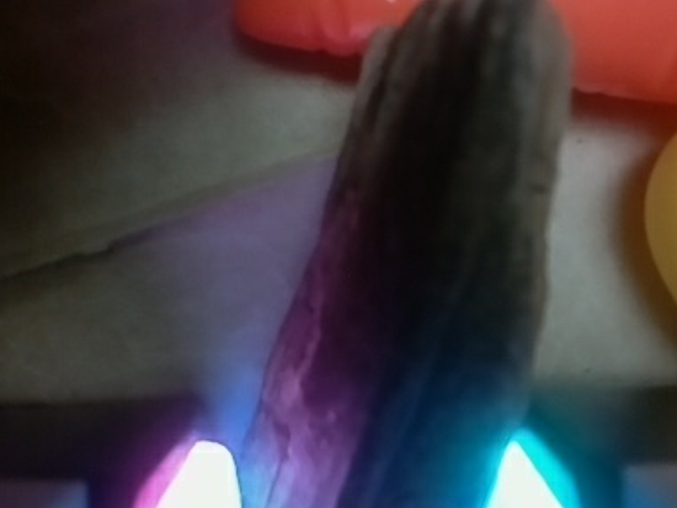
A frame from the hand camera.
Input: How far off is the surface at (4, 75) from whoever took this picture?
Output: 5.2 centimetres
Input: Distance from the surface at (68, 114) to the surface at (4, 75)?
Output: 0.7 centimetres
Input: i need the depth for the surface at (68, 285)
Output: 5.6 centimetres
Input: At what distance from the camera does the surface at (68, 114) appear?
Output: 5.3 centimetres
Input: Give the depth of the surface at (283, 71) relative to the camera.
Output: 5.5 centimetres
